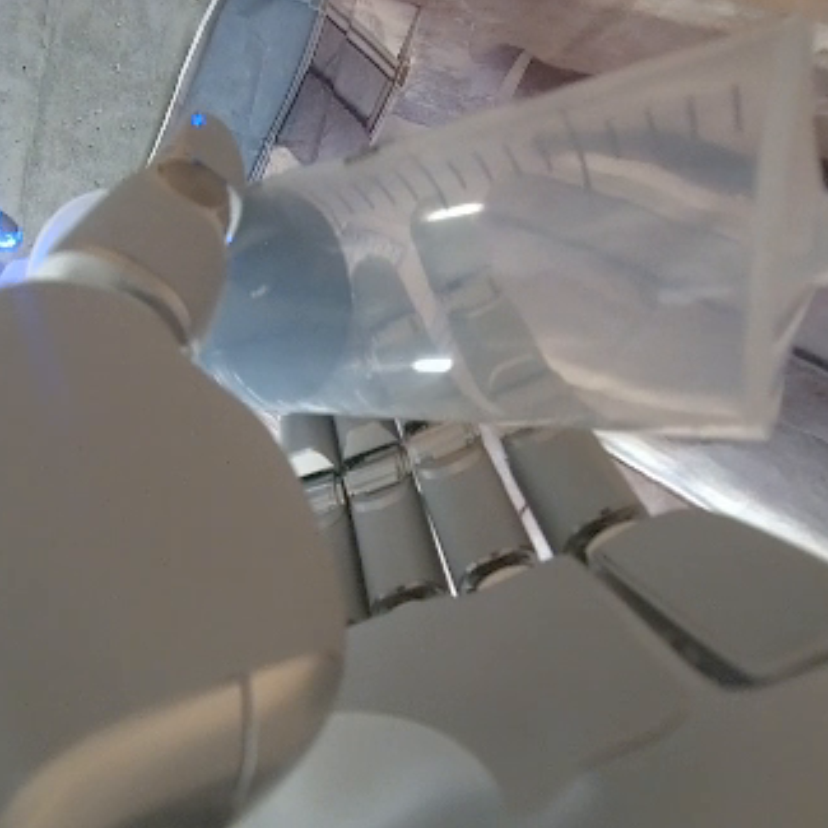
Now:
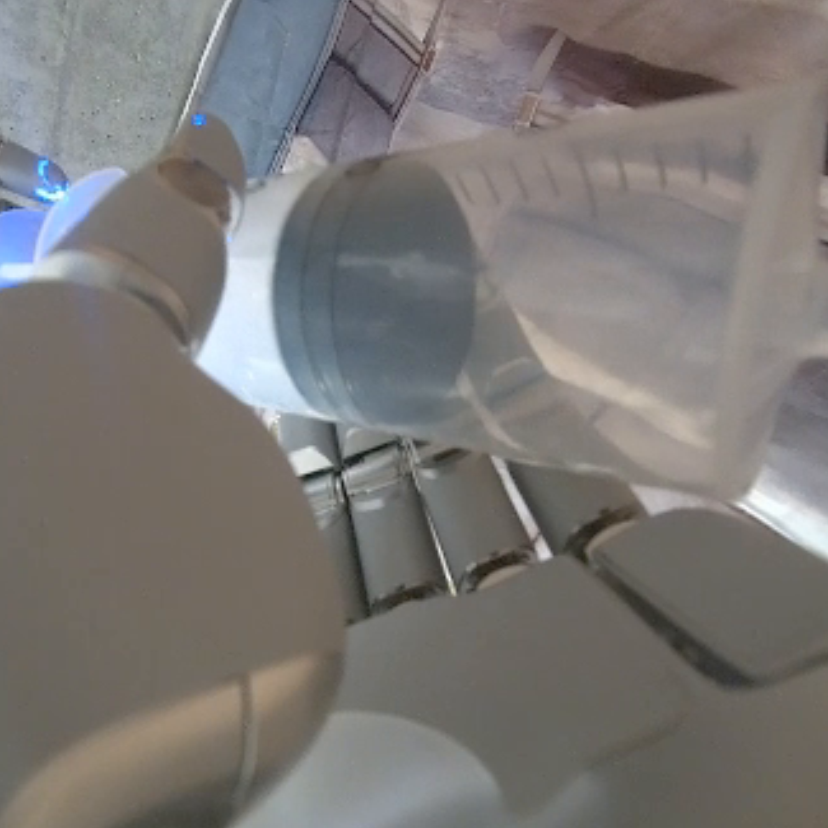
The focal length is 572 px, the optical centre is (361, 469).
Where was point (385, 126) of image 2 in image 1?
[362, 137]
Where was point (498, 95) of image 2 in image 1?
[468, 110]
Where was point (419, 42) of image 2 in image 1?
[393, 57]
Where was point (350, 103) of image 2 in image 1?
[327, 115]
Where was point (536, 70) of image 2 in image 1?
[504, 88]
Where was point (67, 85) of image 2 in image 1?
[47, 95]
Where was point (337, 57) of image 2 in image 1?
[314, 71]
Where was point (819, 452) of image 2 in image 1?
[768, 452]
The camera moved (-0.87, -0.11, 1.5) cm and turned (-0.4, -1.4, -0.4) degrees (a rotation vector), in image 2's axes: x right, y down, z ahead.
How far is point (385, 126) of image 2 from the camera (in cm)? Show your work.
Match in image 1: (362, 137)
Lens distortion: small, but non-square pixels can throw off triangulation
Estimated depth ~ 65.2 cm
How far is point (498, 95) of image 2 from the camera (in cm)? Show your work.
Match in image 1: (468, 110)
Lens distortion: small, but non-square pixels can throw off triangulation
Estimated depth ~ 56.3 cm
